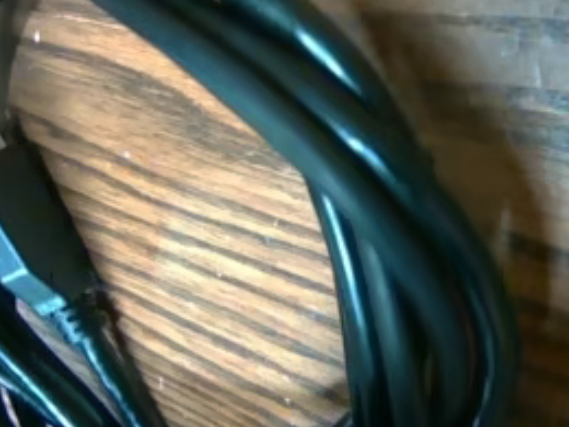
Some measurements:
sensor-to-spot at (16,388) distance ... 139 millimetres
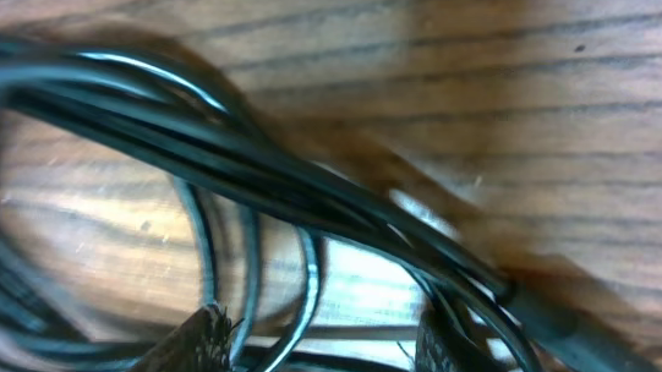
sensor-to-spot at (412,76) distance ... 74 millimetres
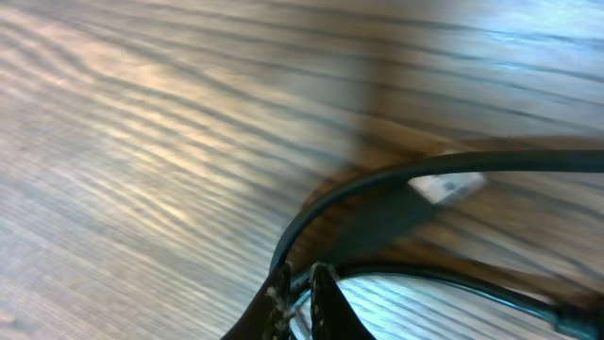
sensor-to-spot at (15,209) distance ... 142 millimetres
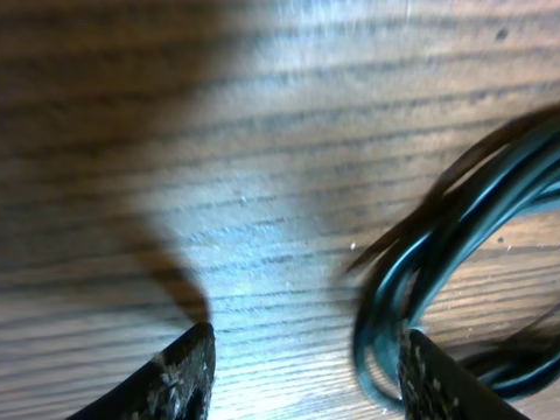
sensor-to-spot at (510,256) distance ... 114 millimetres
